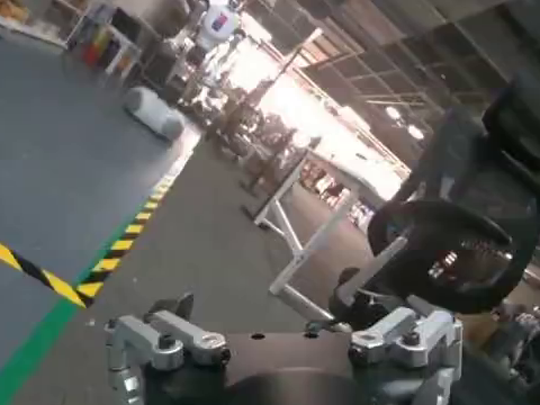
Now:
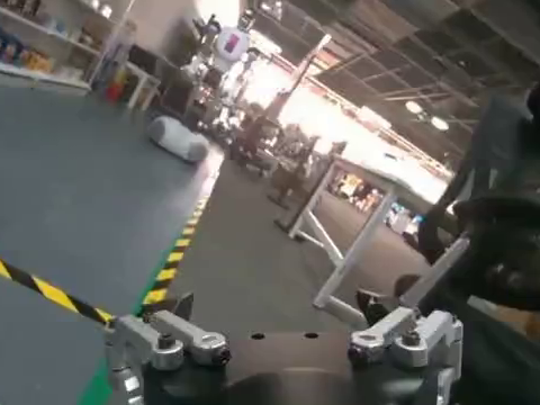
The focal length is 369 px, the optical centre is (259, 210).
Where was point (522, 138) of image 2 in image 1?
[475, 152]
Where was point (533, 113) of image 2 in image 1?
[488, 129]
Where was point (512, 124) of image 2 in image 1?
[468, 138]
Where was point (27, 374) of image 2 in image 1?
out of view
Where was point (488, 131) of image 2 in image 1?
[446, 141]
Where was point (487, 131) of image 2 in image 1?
[445, 140]
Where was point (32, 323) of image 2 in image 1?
out of view
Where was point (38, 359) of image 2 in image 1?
out of view
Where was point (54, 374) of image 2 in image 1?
out of view
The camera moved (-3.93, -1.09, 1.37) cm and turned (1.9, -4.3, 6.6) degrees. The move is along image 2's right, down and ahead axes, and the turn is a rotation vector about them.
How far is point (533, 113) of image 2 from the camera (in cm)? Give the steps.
In image 1: (488, 129)
Lens distortion: too large to triangulate
Estimated depth ≈ 95.4 cm
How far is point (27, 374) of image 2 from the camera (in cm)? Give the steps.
In image 1: out of view, so can't triangulate
Estimated depth ≈ 68.9 cm
